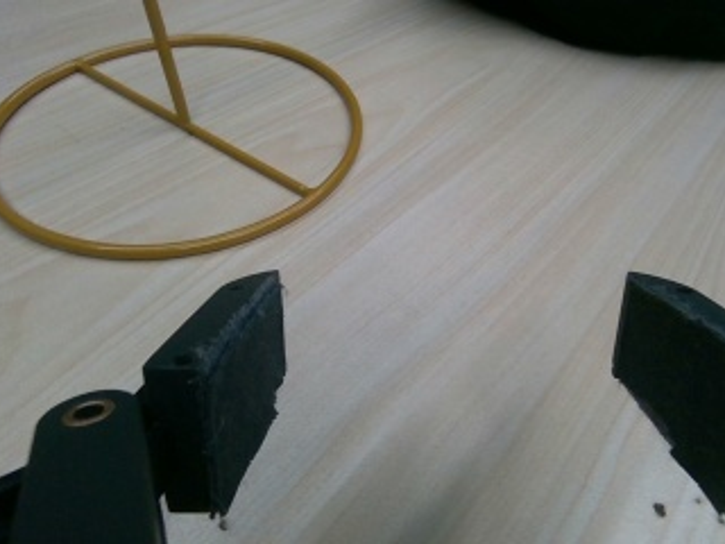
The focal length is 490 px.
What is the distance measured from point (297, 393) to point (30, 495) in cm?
9.9

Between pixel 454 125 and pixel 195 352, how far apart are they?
7.81 inches

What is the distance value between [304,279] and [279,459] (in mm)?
63

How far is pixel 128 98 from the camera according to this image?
0.246 metres

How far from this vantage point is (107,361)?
158mm

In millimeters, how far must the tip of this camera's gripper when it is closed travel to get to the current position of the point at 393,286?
65

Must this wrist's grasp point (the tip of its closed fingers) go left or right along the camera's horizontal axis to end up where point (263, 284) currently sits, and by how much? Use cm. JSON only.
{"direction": "left", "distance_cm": 3.8}

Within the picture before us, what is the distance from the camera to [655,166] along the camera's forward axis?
22.1 centimetres

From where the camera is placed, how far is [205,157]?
219 millimetres

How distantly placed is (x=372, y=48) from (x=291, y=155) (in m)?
0.105

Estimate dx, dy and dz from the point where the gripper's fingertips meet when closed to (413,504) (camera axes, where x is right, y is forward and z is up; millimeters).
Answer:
(-6, 19, -55)

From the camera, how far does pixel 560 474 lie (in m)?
0.135

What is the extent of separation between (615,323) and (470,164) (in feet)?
0.310

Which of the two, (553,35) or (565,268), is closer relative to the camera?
(565,268)

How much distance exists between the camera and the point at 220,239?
18.6cm

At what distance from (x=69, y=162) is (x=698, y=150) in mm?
290

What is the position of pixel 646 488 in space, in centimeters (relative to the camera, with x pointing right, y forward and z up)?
(8.1, 13.2, -6.2)

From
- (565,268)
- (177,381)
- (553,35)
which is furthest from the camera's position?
(553,35)

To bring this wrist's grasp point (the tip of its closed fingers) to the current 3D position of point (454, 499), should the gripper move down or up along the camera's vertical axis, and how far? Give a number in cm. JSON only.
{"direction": "down", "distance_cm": 5.4}

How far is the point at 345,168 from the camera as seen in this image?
21.3 centimetres

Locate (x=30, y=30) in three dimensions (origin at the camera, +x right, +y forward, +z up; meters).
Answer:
(-0.179, 0.283, 0.131)

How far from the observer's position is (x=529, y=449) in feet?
0.458

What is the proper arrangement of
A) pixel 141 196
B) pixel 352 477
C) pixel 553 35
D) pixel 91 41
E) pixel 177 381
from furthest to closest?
pixel 553 35, pixel 91 41, pixel 141 196, pixel 352 477, pixel 177 381

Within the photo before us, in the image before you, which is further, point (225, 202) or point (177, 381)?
point (225, 202)

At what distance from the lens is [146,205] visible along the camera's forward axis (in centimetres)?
20.1

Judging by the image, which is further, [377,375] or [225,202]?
[225,202]

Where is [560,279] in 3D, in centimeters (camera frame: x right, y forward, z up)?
(7.5, 17.9, -0.3)
